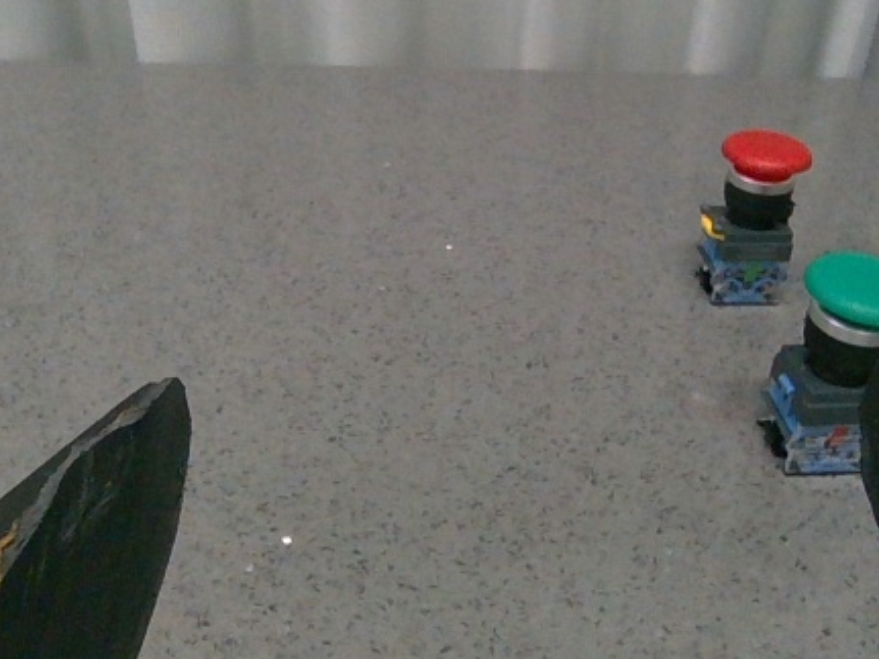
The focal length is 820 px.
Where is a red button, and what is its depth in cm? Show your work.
Position in the image: (765, 154)
Opposite edges: (722, 148), (810, 163)
Apparent size = √((810 − 722)² + (163 − 148)²) = 89 px
Real size ≈ 3.7 cm
Distance from the camera = focal length × real size ÷ apparent size = 820 × 3.7 ÷ 89 = 34.1 cm
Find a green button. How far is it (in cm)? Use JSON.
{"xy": [873, 294], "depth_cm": 25.8}
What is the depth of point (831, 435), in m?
0.278
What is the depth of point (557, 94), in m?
0.627
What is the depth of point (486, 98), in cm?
61.8
